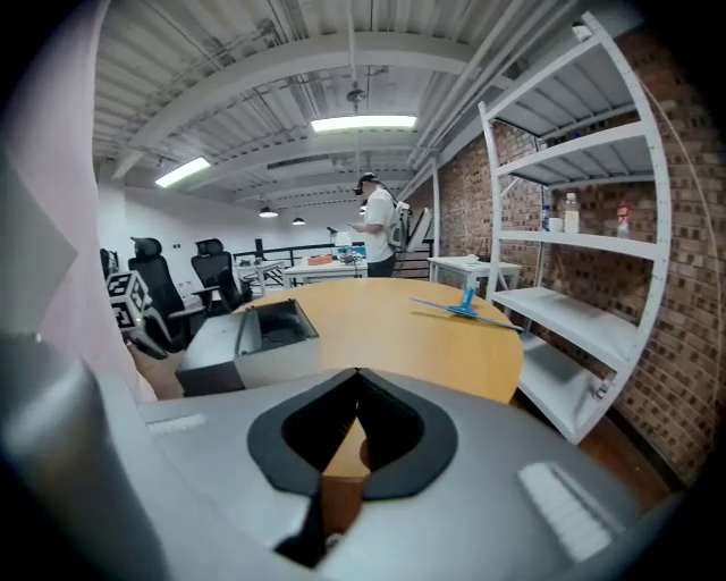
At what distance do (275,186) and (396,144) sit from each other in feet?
9.429

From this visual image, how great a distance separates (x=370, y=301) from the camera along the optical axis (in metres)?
0.627

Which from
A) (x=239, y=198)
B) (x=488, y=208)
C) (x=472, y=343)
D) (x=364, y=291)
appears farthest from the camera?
(x=239, y=198)

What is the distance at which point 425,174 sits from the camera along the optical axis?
264.0 cm

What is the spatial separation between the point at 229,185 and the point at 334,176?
2.466 m

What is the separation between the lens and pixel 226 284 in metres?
1.368

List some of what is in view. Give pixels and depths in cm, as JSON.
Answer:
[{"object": "person", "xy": [376, 233], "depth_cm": 128.8}]

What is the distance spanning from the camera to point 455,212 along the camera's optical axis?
2.104 m

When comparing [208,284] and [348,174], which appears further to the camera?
[348,174]

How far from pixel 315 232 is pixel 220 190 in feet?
8.644

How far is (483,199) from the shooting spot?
1528mm

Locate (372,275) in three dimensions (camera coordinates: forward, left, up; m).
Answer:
(1.432, -0.076, 0.112)

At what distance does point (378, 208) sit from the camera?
120.3 cm

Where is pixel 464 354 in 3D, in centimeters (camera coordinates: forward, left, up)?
(30.5, -20.4, -13.4)

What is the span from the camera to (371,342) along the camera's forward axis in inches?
14.97

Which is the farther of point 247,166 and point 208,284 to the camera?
point 247,166

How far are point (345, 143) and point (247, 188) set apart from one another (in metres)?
2.927

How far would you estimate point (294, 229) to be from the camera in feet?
14.179
